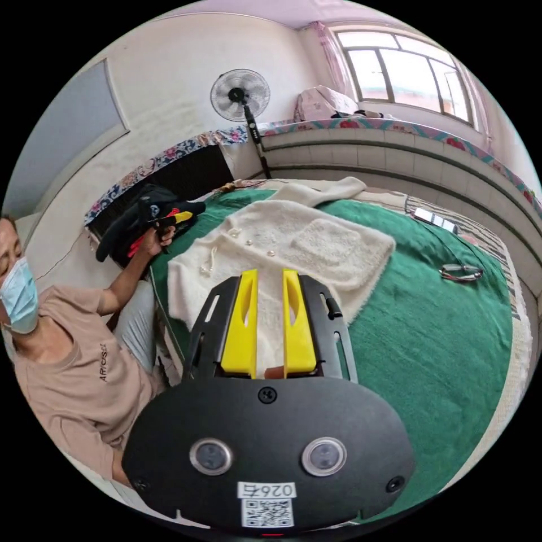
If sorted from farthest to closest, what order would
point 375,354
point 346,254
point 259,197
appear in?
point 259,197 > point 346,254 > point 375,354

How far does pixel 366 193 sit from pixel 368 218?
235 mm

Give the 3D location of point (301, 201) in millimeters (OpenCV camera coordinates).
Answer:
(108, -267, 547)

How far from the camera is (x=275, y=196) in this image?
62.2cm

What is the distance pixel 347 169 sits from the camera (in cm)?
105.7

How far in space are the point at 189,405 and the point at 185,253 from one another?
0.606 meters

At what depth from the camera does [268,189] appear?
806 millimetres

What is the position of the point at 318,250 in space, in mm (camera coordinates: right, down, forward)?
(115, -57, 384)

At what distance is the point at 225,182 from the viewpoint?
1307 millimetres

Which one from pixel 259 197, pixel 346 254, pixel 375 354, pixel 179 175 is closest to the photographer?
pixel 375 354

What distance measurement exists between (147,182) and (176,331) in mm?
1185

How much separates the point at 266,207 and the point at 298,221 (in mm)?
164

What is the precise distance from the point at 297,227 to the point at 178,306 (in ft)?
1.367

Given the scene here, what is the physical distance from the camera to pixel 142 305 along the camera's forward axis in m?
0.459

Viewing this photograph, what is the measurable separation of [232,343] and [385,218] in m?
0.542

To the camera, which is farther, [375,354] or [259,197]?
[259,197]

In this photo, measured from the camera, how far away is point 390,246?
31.0 centimetres

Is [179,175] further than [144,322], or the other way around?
[179,175]

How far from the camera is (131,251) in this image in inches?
23.64

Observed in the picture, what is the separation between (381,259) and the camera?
30.5cm

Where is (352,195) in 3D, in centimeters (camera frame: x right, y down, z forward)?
(33.3, -32.3, 56.1)

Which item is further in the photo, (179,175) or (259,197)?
(179,175)

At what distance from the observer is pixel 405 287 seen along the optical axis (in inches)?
10.75
